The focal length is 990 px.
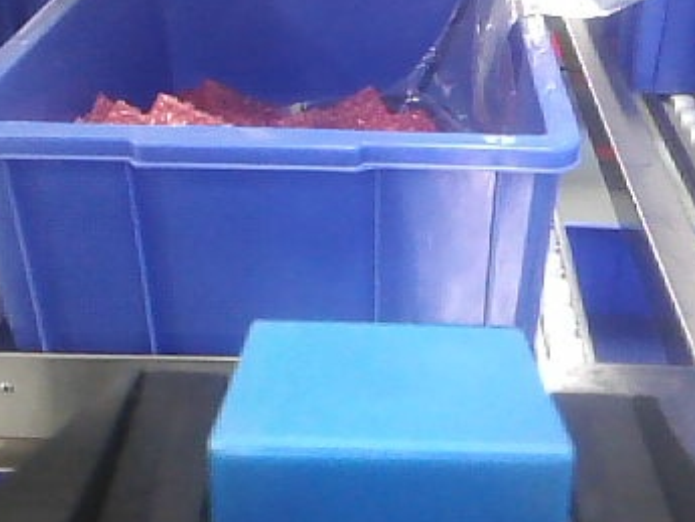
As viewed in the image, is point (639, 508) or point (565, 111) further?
point (565, 111)

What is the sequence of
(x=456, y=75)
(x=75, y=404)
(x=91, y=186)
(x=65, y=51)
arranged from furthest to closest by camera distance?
(x=456, y=75)
(x=65, y=51)
(x=75, y=404)
(x=91, y=186)

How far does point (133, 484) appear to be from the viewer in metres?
0.10

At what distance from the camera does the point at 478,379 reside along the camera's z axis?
4.32 inches

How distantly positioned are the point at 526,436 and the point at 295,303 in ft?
1.62

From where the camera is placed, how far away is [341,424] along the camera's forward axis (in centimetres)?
9.8

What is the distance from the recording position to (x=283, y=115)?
84.5cm

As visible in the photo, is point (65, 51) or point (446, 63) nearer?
point (65, 51)

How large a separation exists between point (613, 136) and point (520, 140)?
36.8 centimetres

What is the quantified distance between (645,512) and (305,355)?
0.132 ft

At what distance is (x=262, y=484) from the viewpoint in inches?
3.75

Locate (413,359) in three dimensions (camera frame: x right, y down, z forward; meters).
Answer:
(0.008, 0.011, 0.114)

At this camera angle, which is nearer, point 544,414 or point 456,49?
point 544,414

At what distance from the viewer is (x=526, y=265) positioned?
0.58 meters

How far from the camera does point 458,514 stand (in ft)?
0.32

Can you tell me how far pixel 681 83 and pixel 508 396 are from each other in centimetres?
96.2

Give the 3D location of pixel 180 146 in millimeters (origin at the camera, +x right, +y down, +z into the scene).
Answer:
(-87, -60, 520)

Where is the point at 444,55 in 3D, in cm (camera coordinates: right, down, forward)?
(8.7, -18.5, 89.7)

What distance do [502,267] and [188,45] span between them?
508 mm

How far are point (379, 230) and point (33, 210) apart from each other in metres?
0.19

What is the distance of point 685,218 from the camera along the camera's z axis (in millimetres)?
740

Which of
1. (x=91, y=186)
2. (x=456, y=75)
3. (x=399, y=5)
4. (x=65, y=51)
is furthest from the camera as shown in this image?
(x=399, y=5)

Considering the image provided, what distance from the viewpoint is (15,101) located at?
61.9 centimetres
